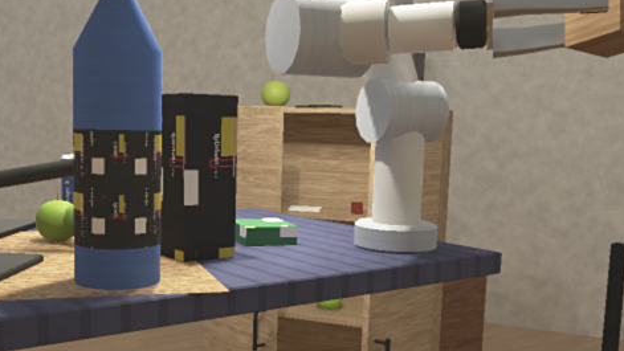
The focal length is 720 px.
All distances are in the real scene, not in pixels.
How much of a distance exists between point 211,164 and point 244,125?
3.041 feet

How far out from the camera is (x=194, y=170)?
83.8 cm

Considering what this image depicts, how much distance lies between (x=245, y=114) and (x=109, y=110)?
110.0cm

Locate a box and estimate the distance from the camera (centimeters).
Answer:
[265, 232], 97.8 centimeters

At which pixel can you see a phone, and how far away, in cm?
(5, 228), 99.1 cm

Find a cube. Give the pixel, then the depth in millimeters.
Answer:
[622, 19], 677 millimeters

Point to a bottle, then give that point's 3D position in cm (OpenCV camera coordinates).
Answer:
[117, 142], at (-18.4, -3.2, 67.4)

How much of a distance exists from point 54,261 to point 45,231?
0.422 ft

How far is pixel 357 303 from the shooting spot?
1983mm

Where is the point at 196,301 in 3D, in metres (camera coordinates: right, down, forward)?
(-0.111, 0.122, 0.691)

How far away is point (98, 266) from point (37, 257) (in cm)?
15.0

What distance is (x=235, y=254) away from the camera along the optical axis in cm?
90.3

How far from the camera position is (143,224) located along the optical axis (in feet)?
2.277

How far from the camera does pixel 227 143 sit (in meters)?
0.866

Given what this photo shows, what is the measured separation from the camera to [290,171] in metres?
2.024

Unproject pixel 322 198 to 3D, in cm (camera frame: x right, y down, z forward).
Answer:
(2.8, 6.2, 199.9)

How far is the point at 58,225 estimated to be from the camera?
92.3cm

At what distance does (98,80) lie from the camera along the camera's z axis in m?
0.670
